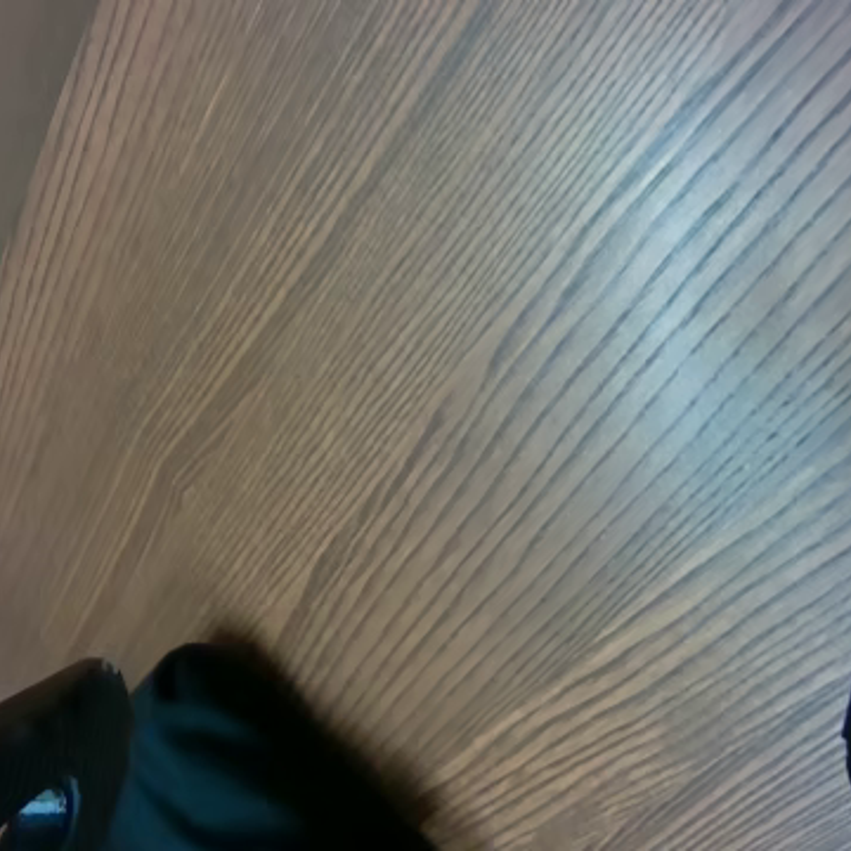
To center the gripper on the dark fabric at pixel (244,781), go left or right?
left

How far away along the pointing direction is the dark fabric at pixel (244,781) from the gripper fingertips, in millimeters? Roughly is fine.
196 millimeters

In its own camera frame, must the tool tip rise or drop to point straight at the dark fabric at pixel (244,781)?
down

